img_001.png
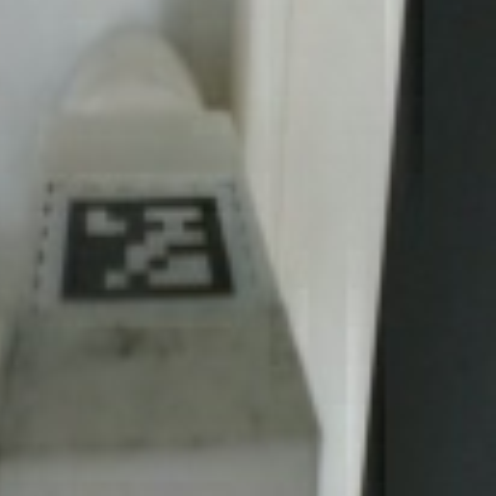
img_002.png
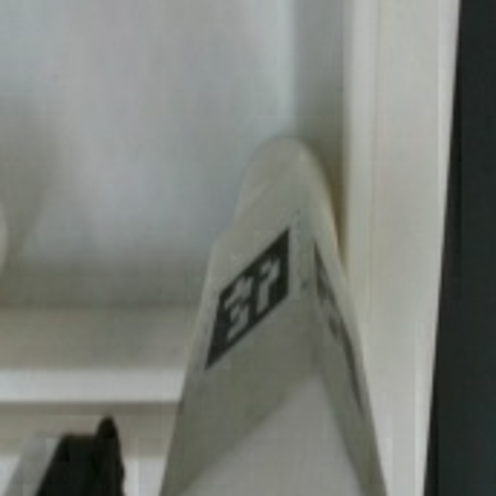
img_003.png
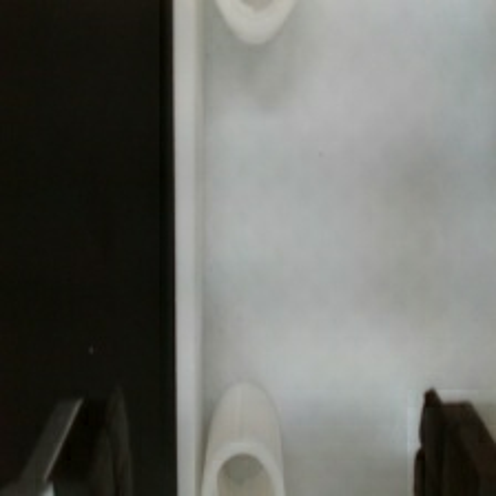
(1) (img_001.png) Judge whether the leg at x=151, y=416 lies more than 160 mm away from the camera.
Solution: no
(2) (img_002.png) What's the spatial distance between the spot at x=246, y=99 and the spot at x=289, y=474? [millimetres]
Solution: 95
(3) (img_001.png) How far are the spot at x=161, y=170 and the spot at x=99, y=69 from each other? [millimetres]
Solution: 39
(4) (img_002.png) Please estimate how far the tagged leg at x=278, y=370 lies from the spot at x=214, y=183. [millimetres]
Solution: 90
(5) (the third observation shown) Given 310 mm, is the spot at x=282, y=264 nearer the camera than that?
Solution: yes
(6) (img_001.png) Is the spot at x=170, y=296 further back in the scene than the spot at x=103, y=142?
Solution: no
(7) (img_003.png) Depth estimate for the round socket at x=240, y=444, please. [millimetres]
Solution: 139
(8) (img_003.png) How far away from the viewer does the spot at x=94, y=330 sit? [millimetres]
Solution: 158
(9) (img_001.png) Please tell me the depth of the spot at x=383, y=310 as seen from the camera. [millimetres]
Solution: 181
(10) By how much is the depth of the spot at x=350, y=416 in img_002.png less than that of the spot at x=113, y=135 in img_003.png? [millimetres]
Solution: 65
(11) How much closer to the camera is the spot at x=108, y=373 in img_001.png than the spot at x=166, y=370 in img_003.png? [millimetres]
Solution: 81
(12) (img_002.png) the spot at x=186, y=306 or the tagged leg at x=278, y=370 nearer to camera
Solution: tagged leg at x=278, y=370
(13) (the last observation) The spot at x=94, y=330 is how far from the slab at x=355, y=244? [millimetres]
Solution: 118
